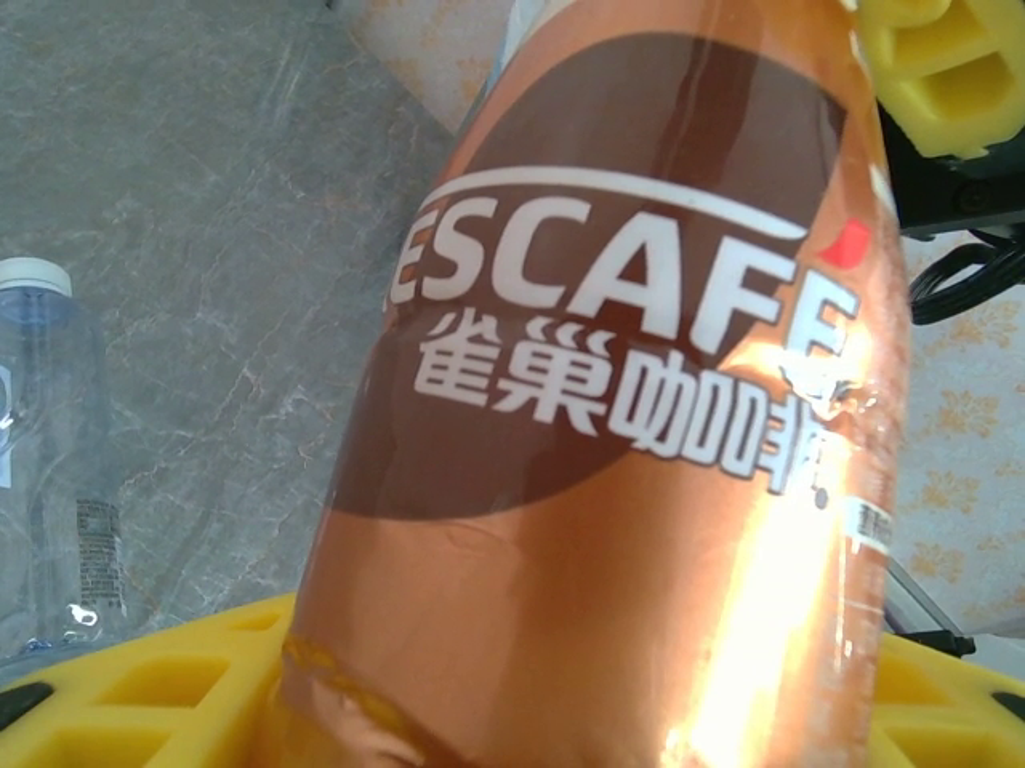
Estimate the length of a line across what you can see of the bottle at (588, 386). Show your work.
Actual size ≈ 5.2 cm
Edge pixels: (368, 363), (902, 421)
Size in pixels = sqrt((902 - 368)^2 + (421 - 363)^2) = 537 px
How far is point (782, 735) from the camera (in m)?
0.05
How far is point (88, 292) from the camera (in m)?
0.34
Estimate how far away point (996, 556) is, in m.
0.63
